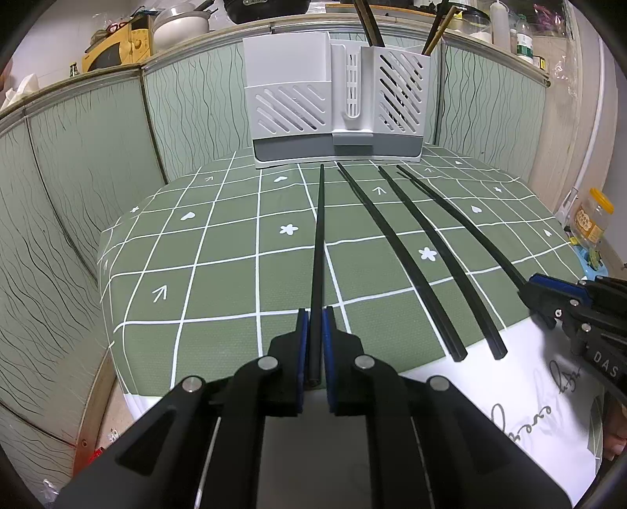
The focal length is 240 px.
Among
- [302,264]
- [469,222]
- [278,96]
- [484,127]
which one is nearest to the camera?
[302,264]

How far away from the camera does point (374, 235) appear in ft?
0.588

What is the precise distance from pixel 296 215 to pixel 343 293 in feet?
0.293

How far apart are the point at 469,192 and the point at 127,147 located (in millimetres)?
846

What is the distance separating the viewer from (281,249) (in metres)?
0.172

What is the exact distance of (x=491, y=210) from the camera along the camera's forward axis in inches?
8.29

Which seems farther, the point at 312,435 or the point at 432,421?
the point at 312,435

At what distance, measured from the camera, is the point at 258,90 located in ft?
0.745

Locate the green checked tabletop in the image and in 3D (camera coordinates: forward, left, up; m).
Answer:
(235,251), at (0.174, 0.058, 0.006)

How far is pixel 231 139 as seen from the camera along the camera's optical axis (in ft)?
2.084

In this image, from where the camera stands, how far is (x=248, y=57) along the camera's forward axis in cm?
21.2

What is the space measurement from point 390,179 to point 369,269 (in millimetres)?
145

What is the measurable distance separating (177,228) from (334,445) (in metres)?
0.212

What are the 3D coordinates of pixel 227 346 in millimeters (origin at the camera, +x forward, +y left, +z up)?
(117, 45, -46)

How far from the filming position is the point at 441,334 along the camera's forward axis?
11.6 centimetres

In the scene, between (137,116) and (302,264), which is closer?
(302,264)

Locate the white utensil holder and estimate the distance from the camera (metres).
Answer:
[337, 102], 0.253 metres

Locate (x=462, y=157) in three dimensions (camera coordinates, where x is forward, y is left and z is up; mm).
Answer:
(352, -275, 188)

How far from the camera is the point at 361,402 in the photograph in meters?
0.061
